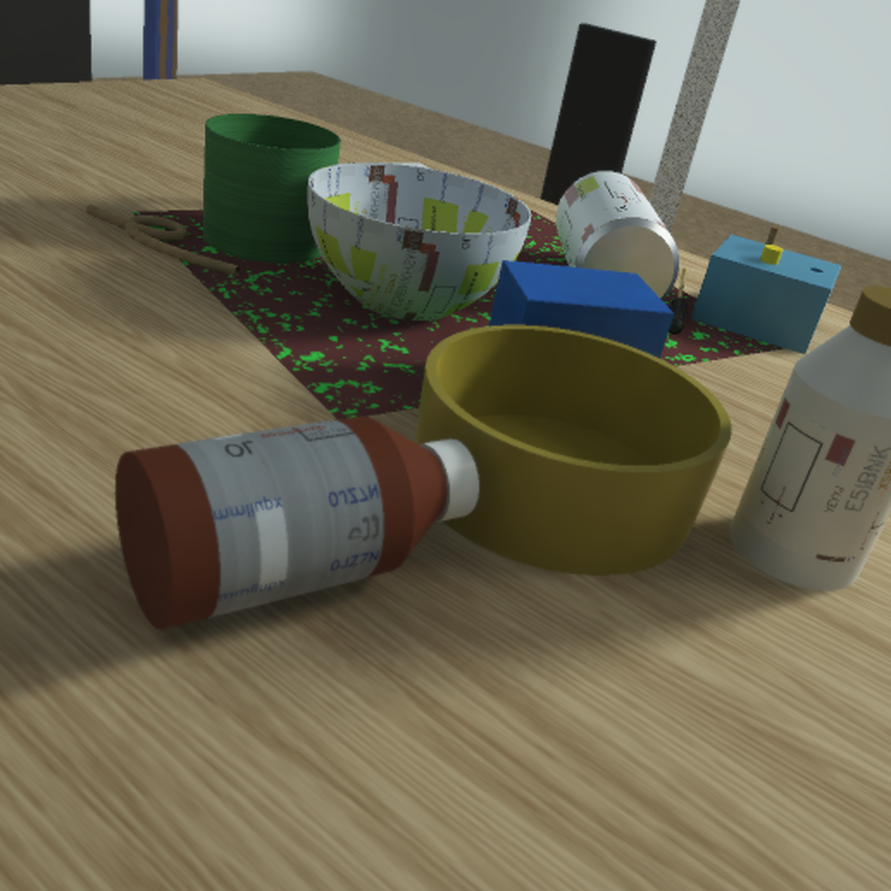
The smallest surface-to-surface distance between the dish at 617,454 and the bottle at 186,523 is 0.004m.
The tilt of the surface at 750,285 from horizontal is 90°.
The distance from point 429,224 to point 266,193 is 0.108m.
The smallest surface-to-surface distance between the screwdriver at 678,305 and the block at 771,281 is 0.004m.
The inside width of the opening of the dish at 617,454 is 0.120m.
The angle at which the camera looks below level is 29°.
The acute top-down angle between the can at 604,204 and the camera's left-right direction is 90°.
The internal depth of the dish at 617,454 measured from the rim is 0.045m.
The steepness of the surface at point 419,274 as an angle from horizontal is 70°.
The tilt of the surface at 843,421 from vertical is 0°.
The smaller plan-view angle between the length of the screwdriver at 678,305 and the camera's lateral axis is 75°.
